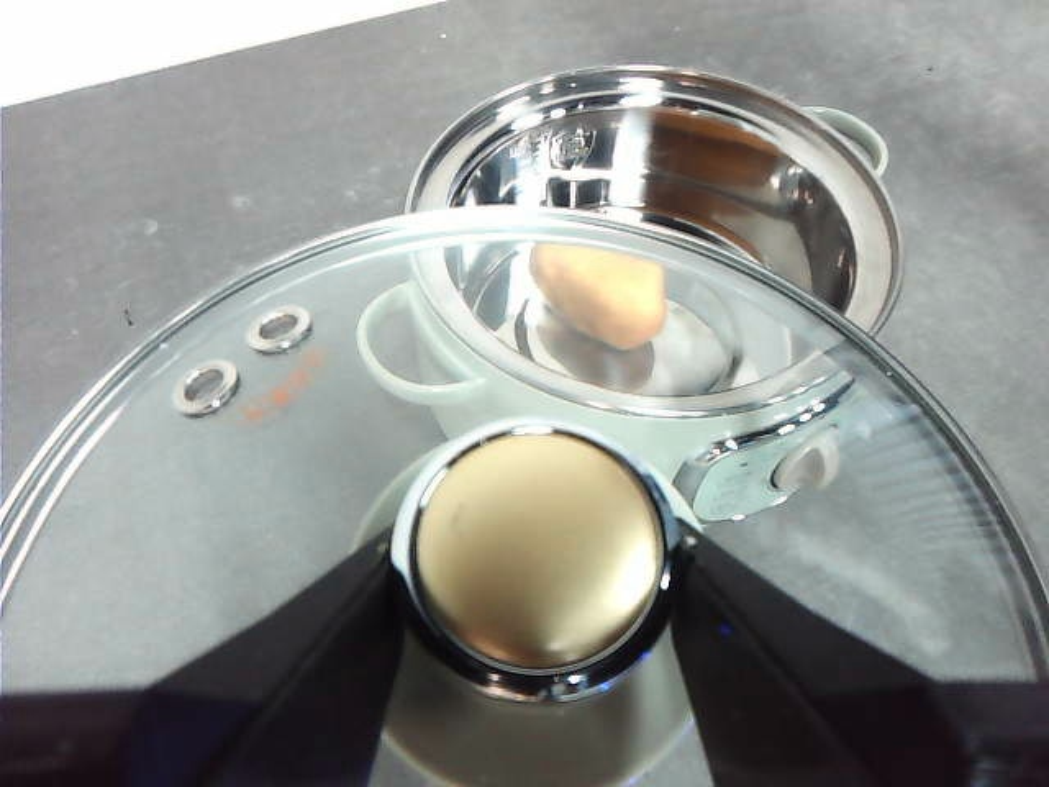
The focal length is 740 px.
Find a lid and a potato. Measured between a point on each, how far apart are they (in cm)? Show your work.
Lid: at (227, 463), depth ≈ 43.4 cm
Potato: at (610, 294), depth ≈ 40.2 cm
Difference in the image plane ≈ 23.9 cm
Depth difference = 43.4 - 40.2 = 3.2 cm
Distance = √(difference in the image plane² + depth difference²) = √(23.9² + 3.2²) = 24.1 cm
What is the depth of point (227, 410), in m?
0.454
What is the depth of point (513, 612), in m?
0.103
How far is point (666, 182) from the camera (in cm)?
45.8
